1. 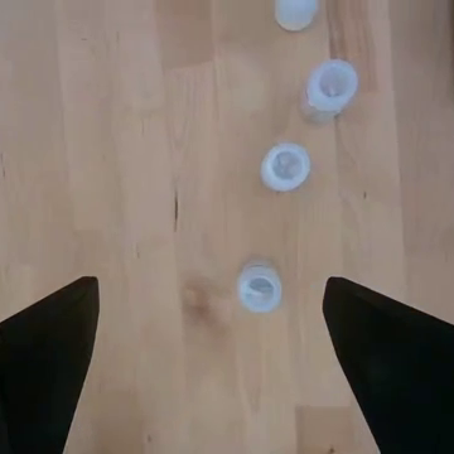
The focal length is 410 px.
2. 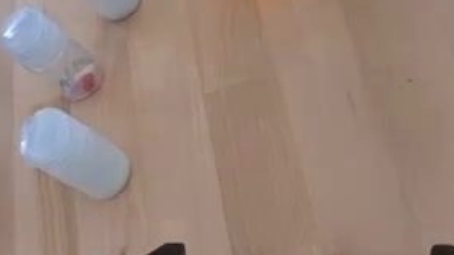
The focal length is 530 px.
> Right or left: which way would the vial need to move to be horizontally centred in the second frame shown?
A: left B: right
B: right
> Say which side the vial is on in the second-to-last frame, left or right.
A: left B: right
B: right
